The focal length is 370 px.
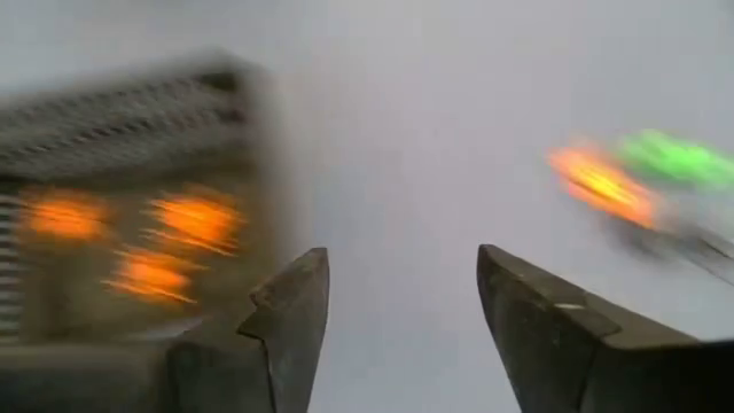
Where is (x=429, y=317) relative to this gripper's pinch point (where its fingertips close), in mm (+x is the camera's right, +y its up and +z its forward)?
(22, -38, 81)

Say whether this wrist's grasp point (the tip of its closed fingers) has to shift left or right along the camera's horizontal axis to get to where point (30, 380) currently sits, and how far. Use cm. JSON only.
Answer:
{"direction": "left", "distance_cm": 4.2}

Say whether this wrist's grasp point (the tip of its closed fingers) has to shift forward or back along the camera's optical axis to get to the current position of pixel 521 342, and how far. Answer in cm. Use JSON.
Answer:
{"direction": "back", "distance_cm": 2.7}

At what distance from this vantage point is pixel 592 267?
201 millimetres

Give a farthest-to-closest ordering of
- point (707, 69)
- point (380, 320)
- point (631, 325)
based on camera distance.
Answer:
point (707, 69), point (380, 320), point (631, 325)

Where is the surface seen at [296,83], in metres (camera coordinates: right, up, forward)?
(-0.042, 0.075, 0.228)

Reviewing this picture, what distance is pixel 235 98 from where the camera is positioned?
0.614 ft

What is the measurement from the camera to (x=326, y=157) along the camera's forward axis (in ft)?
0.703

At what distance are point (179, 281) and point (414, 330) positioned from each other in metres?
0.121

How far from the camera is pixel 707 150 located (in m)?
0.224

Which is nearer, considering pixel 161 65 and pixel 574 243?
pixel 574 243

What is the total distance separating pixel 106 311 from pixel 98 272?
21mm

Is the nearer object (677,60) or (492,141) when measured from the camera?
(492,141)

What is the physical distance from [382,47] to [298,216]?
12.1 cm

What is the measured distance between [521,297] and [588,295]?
0.013 m

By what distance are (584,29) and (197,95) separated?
0.246m

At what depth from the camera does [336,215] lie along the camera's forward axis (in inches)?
8.06

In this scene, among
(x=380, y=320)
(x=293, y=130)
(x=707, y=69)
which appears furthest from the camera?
(x=707, y=69)

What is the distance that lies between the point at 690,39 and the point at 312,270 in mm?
309

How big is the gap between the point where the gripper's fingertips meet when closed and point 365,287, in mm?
89

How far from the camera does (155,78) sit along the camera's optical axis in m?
0.169

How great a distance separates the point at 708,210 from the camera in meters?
0.213

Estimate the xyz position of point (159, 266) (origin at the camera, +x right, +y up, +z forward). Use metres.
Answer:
(-0.103, -0.030, 0.186)

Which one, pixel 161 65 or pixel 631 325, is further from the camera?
pixel 161 65

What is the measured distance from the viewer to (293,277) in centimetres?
8.3

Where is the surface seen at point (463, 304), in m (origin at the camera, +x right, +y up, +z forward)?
(0.051, -0.051, 0.193)

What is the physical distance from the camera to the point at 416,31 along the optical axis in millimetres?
242
